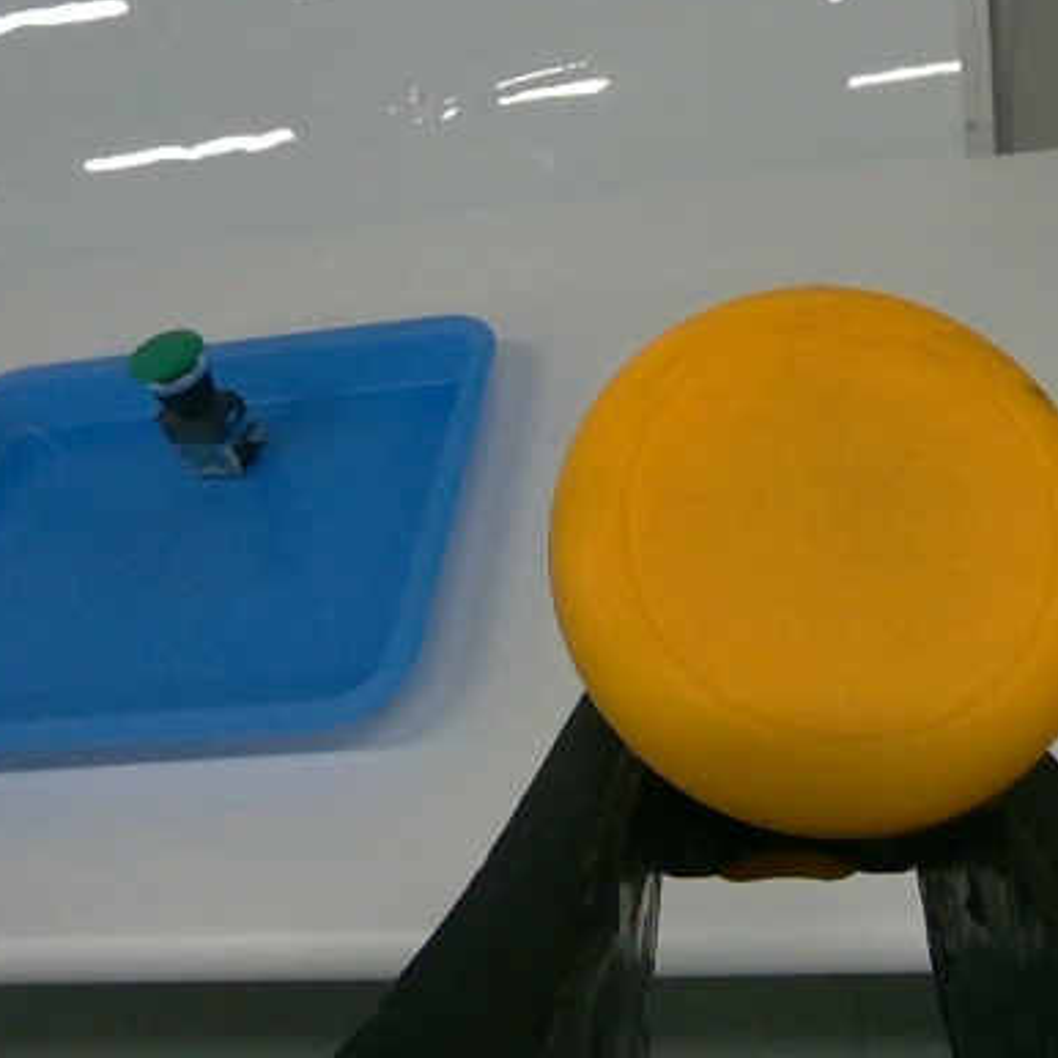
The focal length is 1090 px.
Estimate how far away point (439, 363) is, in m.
0.602
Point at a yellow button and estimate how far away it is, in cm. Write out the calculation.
Location: (831, 530)
Edge pixels: (830, 289), (830, 834)
Apparent size = 834 - 289 = 545 px
True size ≈ 3.6 cm
Depth = focal length × true size / apparent size = 1090 × 3.6 / 545 = 7.2 cm
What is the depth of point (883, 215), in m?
0.674
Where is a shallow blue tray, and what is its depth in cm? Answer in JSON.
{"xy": [45, 590], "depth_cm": 53.7}
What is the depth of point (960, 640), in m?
0.067
